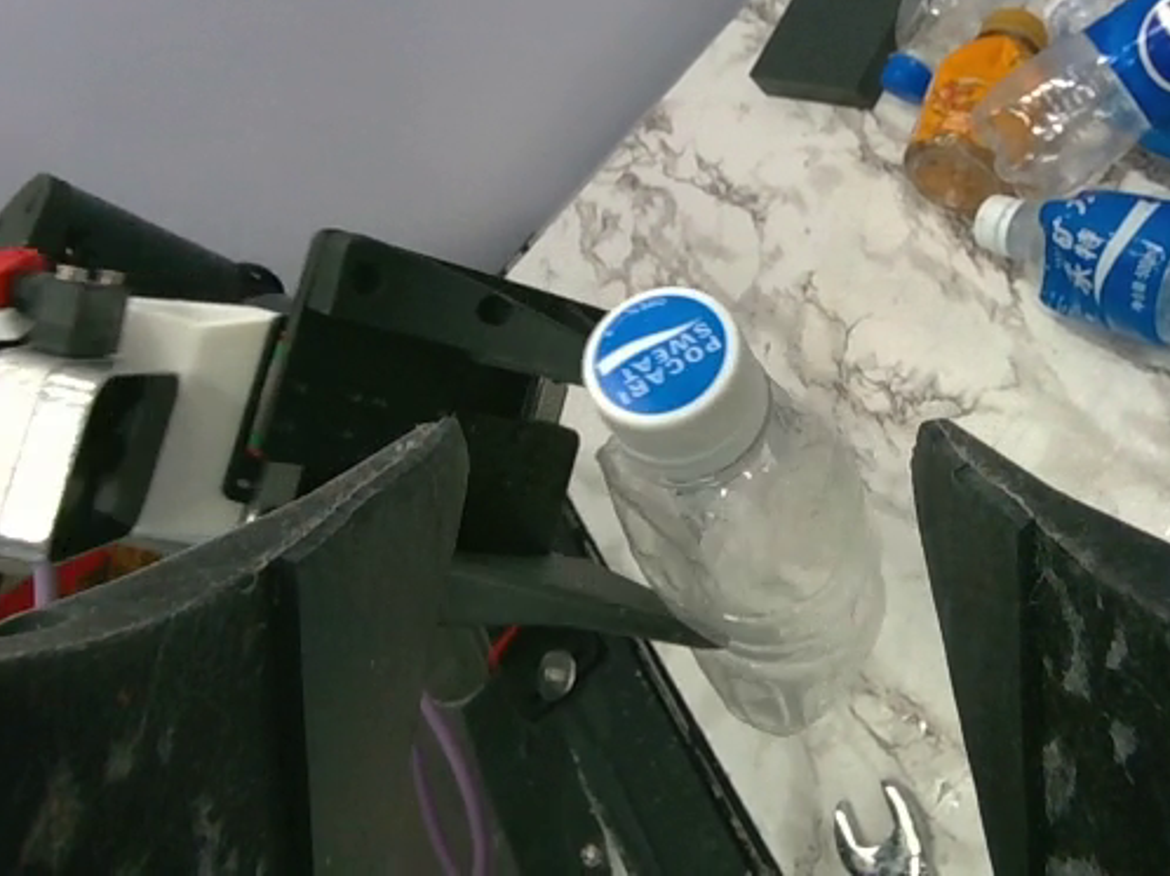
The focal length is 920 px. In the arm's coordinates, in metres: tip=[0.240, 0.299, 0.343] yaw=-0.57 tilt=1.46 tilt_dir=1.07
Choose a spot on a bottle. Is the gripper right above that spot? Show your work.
Bottle: pixel (738, 499)
Going straight down, the gripper lands at: (1135, 715)
Offset right in the picture ≈ -0.010 m
Offset up in the picture ≈ 0.003 m
Picture right, in the arm's axes = (cos(yaw), sin(yaw)) = (cos(-0.57), sin(-0.57)) = (0.842, -0.540)
Picture up, in the arm's axes = (-sin(yaw), cos(yaw)) = (0.540, 0.842)
Move = offset right × picture right + offset up × picture up = -0.010 × (0.842, -0.540) + 0.003 × (0.540, 0.842) = (-0.007, 0.008) m
New position = tip + move = (0.240, 0.299) + (-0.007, 0.008) = (0.233, 0.307) m
Distance to move = √((-0.007)² + 0.008²) = 0.011 m
Lined up (within 0.02 m)? 0.011 < 0.02, so yes
